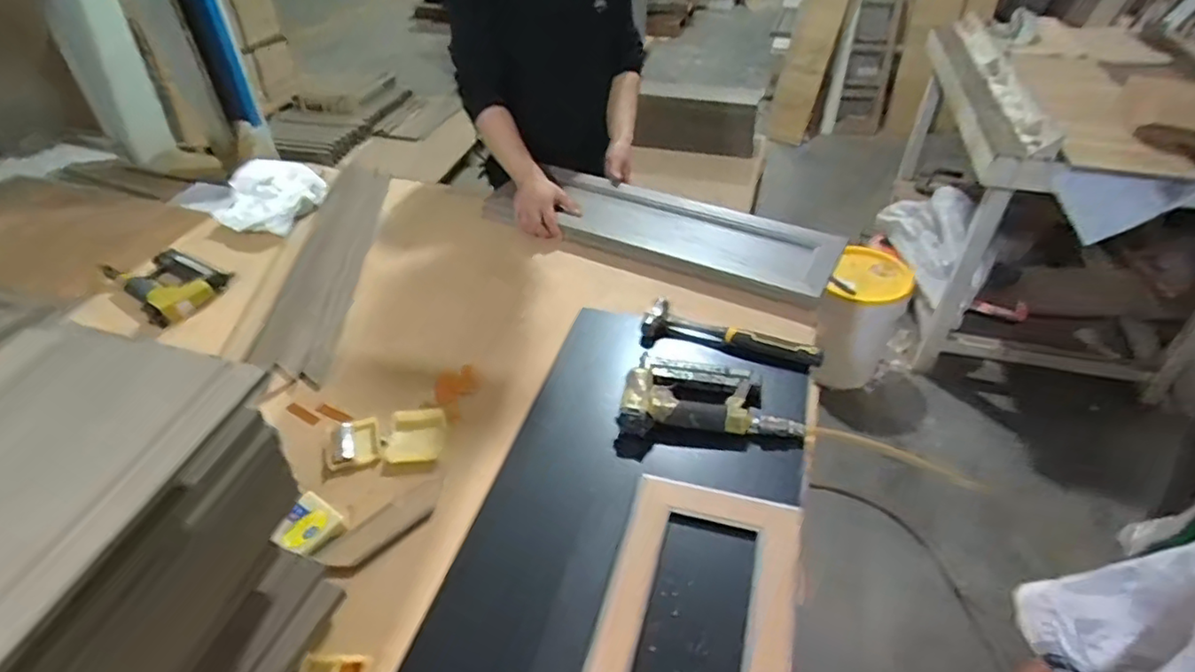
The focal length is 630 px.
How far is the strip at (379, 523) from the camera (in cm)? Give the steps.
Edge pixels: (317, 562), (442, 476)
Physical size: about 18.3 cm
Size in the image = sqrt((442 - 317)^2 + (562 - 476)^2) = 152 px
Depth = focal length * physical size / size in the image = 630 * 18.3 / 152 = 75.8 cm
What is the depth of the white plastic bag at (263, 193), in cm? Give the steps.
Edge pixels: (211, 214), (327, 185)
Physical size: about 24.3 cm
Size in the image = sqrt((327 - 211)^2 + (214 - 185)^2) = 120 px
Depth = focal length * physical size / size in the image = 630 * 24.3 / 120 = 127.6 cm
